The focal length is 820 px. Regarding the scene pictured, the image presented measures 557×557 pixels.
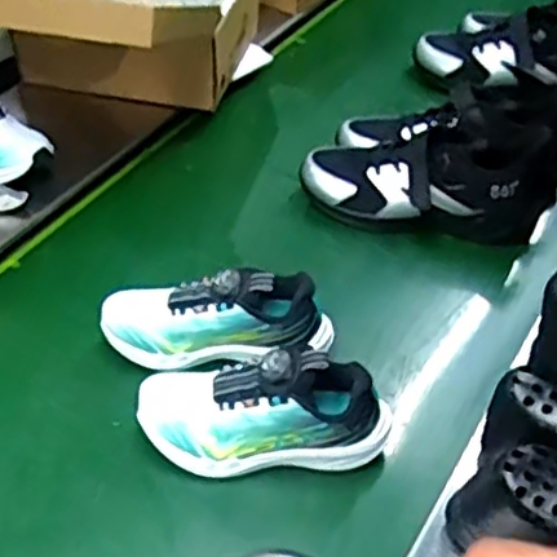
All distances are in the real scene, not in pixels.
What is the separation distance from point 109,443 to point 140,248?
297 mm

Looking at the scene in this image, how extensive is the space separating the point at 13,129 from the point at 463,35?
0.69 metres

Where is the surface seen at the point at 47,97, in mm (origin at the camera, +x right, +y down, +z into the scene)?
(-343, -267, 1218)

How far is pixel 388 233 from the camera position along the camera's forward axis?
1022mm

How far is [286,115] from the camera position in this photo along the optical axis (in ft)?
4.01

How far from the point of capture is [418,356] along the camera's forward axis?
0.87 meters

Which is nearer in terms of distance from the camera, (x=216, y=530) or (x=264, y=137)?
(x=216, y=530)

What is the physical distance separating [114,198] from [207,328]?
32.9 cm

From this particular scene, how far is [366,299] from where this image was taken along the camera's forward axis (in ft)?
3.44

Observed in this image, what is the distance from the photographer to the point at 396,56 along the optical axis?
139.5 cm

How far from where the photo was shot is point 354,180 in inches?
39.74

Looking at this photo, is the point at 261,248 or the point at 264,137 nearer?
the point at 261,248

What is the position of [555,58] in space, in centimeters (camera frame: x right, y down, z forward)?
(39.6, -31.4, 123.1)

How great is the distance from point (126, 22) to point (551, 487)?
0.60 m

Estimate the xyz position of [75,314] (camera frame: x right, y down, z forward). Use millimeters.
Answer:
(-232, 41, 925)

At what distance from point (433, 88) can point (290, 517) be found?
0.75 meters

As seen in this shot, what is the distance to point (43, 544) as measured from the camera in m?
0.70

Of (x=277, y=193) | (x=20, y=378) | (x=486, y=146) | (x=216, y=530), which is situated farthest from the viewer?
(x=277, y=193)

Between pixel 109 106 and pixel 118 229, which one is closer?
pixel 118 229

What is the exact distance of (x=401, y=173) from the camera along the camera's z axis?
3.273 feet

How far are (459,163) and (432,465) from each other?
352 millimetres

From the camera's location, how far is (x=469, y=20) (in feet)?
4.26

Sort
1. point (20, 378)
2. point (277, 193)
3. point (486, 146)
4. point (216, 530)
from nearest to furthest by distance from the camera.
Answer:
point (216, 530)
point (20, 378)
point (486, 146)
point (277, 193)
